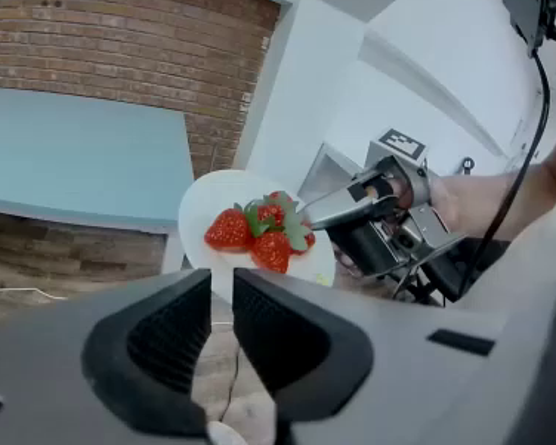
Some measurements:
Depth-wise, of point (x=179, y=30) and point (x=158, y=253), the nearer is point (x=179, y=30).
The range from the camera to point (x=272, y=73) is 0.89 meters.
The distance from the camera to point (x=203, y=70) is 0.85 meters.
